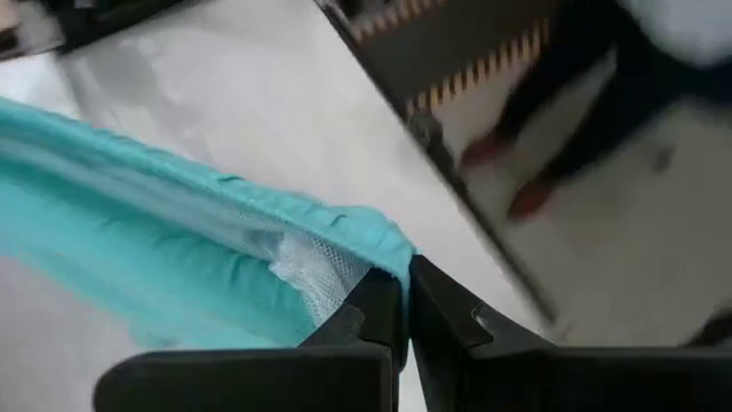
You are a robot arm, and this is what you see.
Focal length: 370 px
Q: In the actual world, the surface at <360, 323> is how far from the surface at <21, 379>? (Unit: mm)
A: 584 millimeters
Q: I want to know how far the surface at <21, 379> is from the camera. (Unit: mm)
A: 437 millimeters
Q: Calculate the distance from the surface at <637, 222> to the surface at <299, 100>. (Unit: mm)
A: 1435 millimeters
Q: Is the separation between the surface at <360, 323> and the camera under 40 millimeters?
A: Nope
